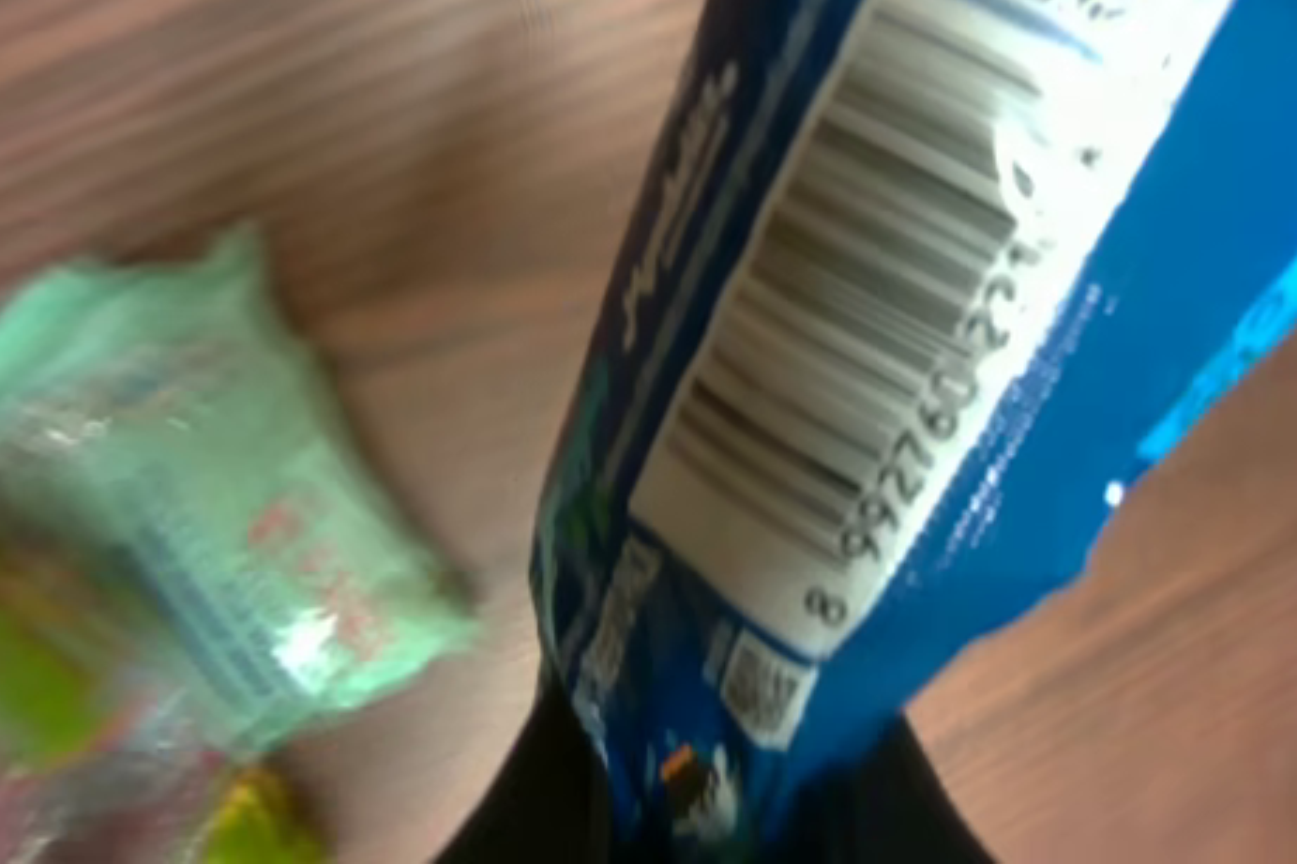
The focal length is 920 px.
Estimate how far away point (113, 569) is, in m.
0.181
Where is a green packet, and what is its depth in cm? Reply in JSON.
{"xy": [125, 426], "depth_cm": 17.7}
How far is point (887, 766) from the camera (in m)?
0.062
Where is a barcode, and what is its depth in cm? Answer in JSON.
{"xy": [769, 682], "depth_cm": 6.0}
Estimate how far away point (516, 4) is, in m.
0.210
